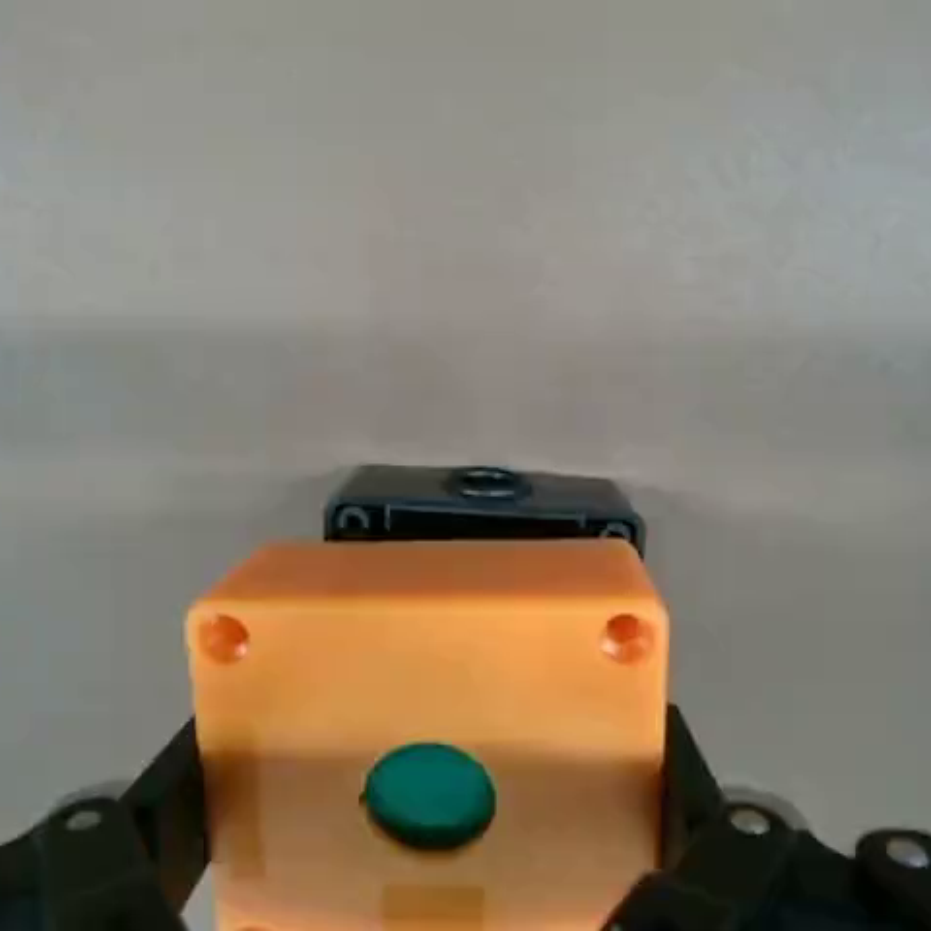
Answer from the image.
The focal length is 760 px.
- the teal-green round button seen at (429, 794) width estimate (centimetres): 2
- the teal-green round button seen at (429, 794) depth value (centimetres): 12
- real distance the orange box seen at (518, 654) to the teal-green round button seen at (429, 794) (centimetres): 3
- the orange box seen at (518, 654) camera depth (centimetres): 12
